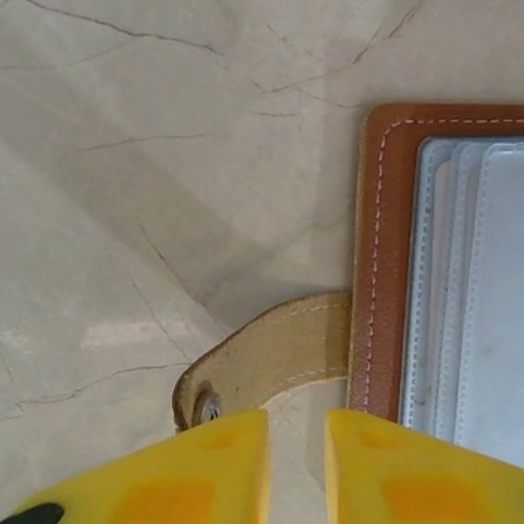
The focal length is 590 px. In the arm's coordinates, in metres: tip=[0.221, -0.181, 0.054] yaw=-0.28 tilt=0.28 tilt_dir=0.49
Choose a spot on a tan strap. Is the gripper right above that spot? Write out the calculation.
Tan strap: pixel (292, 346)
Where the gripper would land: (260, 335)
Offset right in the picture: about 0.007 m
Offset up in the picture: about -0.003 m
Picture right, in the arm's axes = (cos(yaw), sin(yaw)) = (cos(-0.28), sin(-0.28)) = (0.961, -0.276)
Picture up, in the arm's axes = (-sin(yaw), cos(yaw)) = (0.276, 0.961)
Move = offset right * picture right + offset up * picture up = 0.007 * (0.961, -0.276) + (-0.003) * (0.276, 0.961) = (0.006, -0.005) m
New position = tip + move = (0.221, -0.181) + (0.006, -0.005) = (0.227, -0.186) m
Distance to move = sqrt(0.006^2 + (-0.005)^2) = 0.008 m
Lined up (within 0.02 m)? 0.008 < 0.02, so yes
